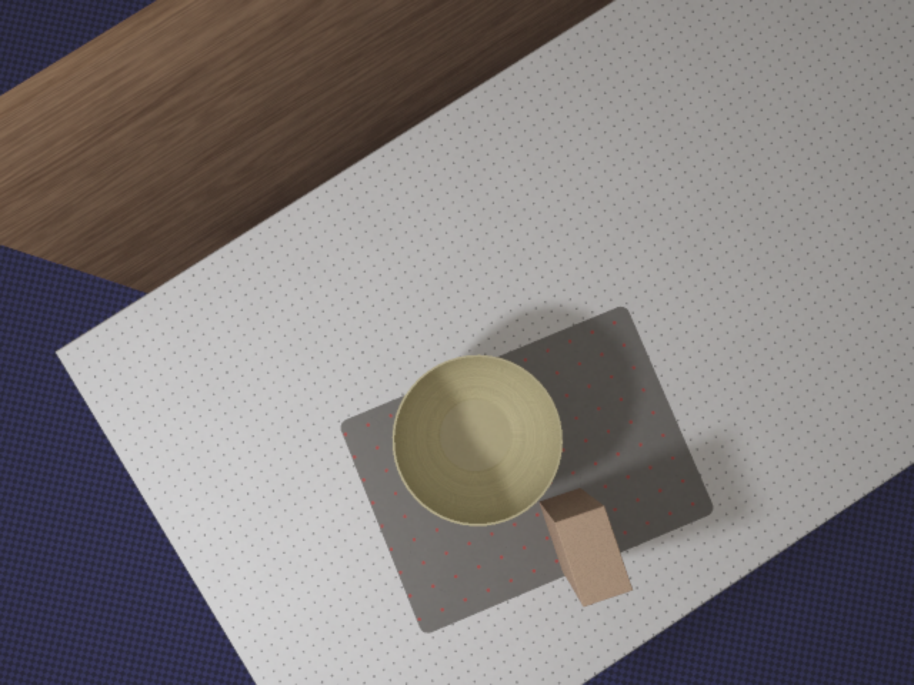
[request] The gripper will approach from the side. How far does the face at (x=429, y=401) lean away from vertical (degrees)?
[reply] around 39°
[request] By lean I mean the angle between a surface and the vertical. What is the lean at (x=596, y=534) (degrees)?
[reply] around 90°
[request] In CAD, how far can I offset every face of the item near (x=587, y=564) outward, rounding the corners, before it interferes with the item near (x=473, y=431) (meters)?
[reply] around 0.018 m
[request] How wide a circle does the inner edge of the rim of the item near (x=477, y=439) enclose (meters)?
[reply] around 0.168 m
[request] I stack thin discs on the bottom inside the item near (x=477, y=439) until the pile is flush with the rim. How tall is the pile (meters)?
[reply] around 0.087 m
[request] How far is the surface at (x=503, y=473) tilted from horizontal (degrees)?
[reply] around 41°
